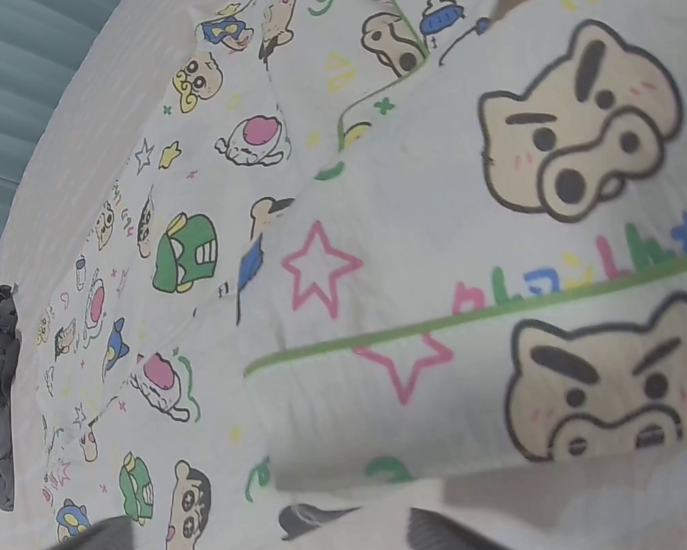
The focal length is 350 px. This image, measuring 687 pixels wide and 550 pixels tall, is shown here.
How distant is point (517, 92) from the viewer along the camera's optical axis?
89mm

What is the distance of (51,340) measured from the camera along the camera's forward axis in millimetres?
322

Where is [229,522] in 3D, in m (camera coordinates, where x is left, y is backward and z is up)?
(0.041, -0.111, -0.095)

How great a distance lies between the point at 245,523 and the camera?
0.350 feet

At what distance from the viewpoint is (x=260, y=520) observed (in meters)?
0.10

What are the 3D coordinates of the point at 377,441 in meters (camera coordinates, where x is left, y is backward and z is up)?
(-0.010, -0.084, -0.041)

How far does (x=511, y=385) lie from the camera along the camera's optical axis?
0.07 meters

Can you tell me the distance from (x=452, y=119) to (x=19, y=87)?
1688 mm

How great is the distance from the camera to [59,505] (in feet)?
0.62

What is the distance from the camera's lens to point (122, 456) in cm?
17.1

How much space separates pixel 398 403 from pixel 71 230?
475 millimetres

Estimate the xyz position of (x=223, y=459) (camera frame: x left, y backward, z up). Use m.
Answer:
(0.046, -0.123, -0.074)

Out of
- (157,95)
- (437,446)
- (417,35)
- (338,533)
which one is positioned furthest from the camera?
(157,95)

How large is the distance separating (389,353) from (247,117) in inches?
7.25

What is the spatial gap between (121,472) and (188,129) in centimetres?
23.8

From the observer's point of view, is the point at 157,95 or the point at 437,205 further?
the point at 157,95

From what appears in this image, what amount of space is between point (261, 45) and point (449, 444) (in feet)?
0.79

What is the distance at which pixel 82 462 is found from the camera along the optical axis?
0.19 metres

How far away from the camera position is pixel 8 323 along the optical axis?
0.48 meters

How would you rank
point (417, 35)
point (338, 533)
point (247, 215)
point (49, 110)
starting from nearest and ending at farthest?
point (338, 533) < point (417, 35) < point (247, 215) < point (49, 110)

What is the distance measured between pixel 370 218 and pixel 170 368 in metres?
0.12

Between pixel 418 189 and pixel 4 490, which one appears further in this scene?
pixel 4 490

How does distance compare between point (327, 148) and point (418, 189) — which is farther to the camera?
point (327, 148)
